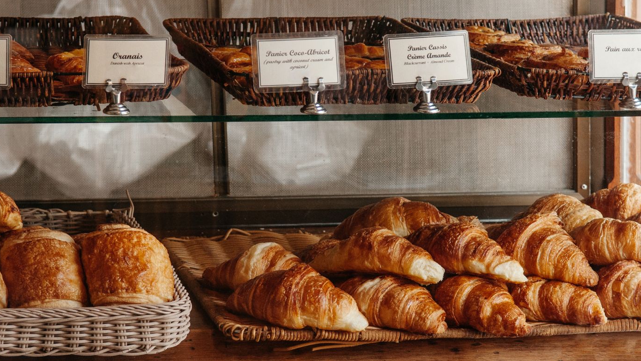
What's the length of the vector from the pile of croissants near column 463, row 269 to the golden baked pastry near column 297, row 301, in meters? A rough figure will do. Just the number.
0.18
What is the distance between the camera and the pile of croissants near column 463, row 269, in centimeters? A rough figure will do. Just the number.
112
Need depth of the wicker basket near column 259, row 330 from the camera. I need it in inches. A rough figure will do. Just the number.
43
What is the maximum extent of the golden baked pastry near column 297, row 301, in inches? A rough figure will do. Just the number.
5
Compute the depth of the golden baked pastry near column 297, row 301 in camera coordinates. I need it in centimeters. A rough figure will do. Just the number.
107
